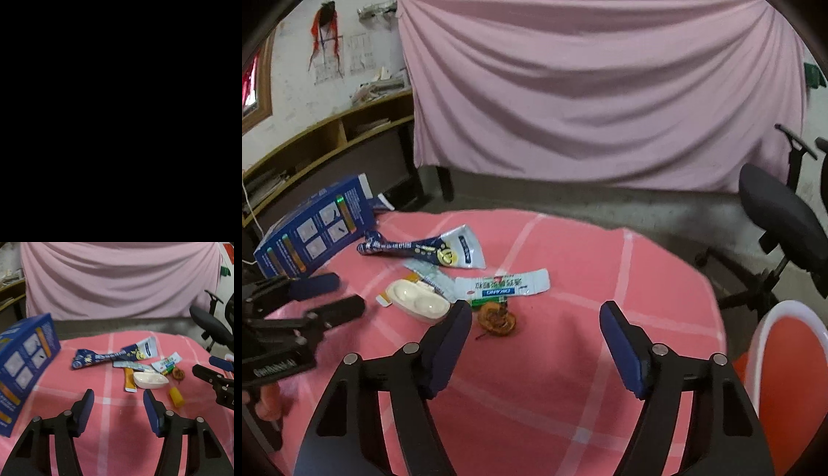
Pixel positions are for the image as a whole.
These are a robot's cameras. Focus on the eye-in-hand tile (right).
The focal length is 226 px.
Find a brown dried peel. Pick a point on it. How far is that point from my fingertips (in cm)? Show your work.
Where the fingertips would meet: pixel (535, 306), depth ≈ 12.9 cm
Brown dried peel: pixel (496, 318), depth ≈ 15.6 cm
Forward = object depth - fingertip depth = 15.6 - 12.9 = 2.7 cm
Right of the fingertips ≈ -2.7 cm
Down from the fingertips ≈ 1.8 cm
Distance = √(forward² + right² + down²) = √(2.7² + (-2.7)² + 1.8²) = 4.2 cm
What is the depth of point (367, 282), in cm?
17.8
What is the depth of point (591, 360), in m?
0.13
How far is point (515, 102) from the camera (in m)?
0.77
